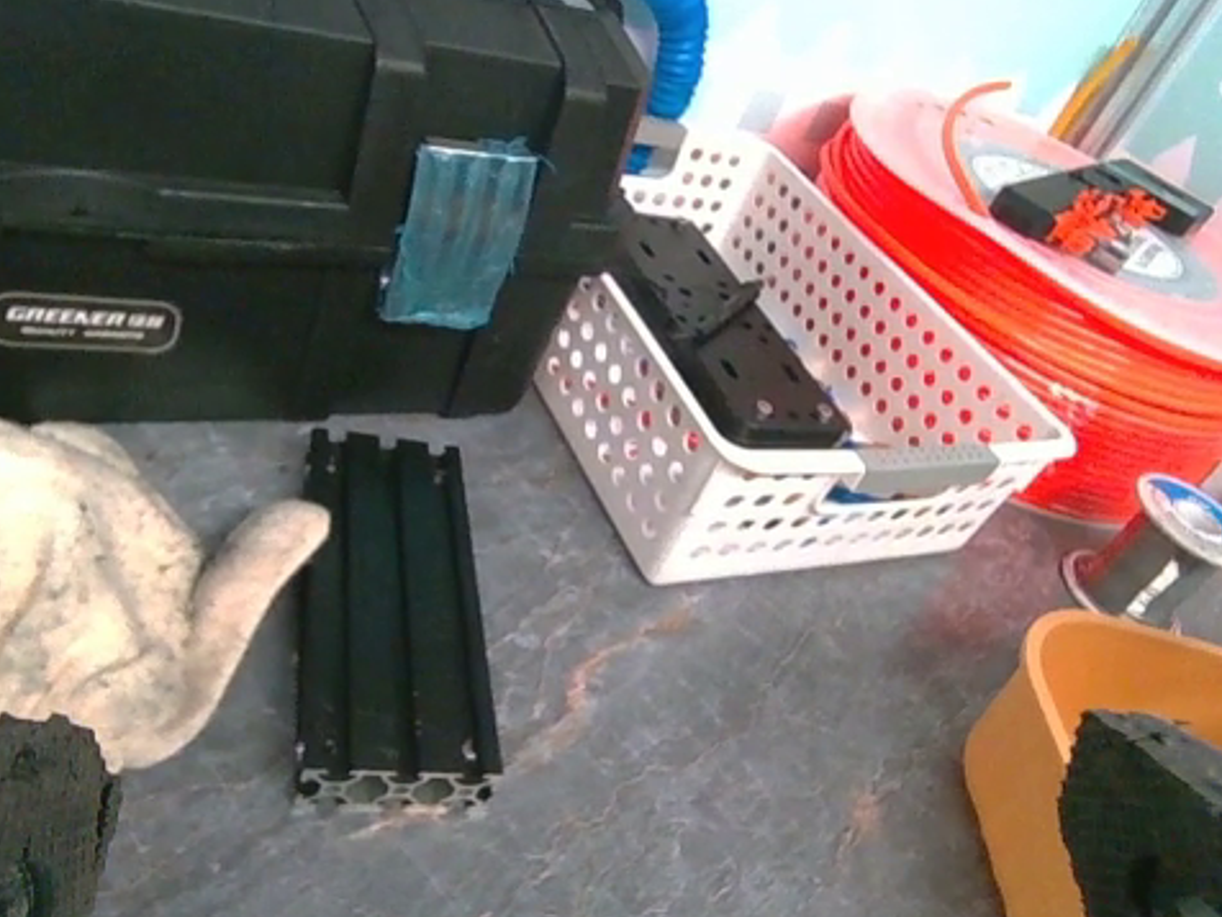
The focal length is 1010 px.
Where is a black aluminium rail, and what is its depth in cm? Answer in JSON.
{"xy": [391, 607], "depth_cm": 34.3}
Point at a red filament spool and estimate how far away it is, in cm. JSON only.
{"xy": [1089, 273], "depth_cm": 53.3}
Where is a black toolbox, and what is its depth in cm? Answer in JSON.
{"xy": [139, 119], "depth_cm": 30.9}
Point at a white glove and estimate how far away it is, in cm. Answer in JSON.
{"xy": [11, 568], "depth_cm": 28.4}
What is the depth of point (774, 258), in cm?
62.2
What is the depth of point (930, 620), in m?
0.465
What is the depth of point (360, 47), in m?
0.325
